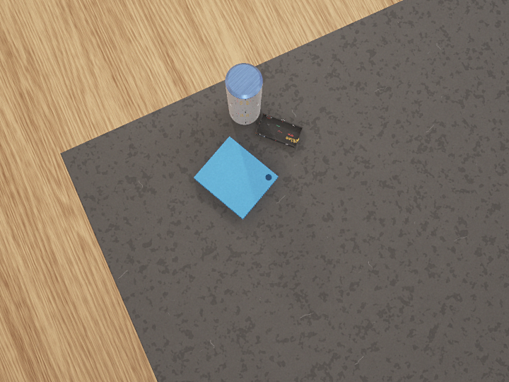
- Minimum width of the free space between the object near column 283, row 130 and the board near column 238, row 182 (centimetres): 3
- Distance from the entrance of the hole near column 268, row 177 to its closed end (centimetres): 1
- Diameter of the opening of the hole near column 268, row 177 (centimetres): 1
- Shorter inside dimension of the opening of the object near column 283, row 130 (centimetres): 3
